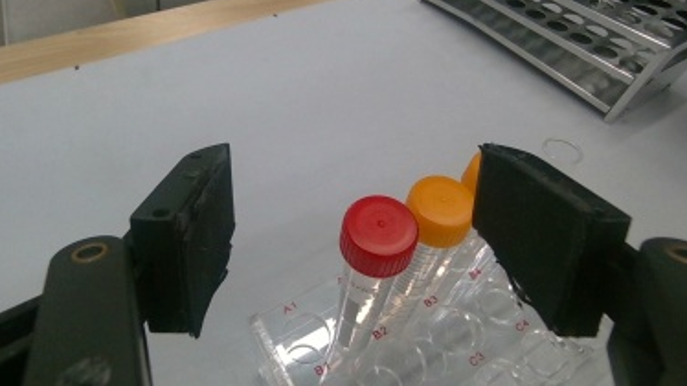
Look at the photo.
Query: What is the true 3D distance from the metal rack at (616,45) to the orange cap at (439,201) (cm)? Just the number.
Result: 30.1
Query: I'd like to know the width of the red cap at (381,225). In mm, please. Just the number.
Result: 20
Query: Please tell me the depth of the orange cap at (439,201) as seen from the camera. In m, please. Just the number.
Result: 0.121
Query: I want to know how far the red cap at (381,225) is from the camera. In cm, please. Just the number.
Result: 10.9
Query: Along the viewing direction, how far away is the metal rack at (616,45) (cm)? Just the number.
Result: 31.5
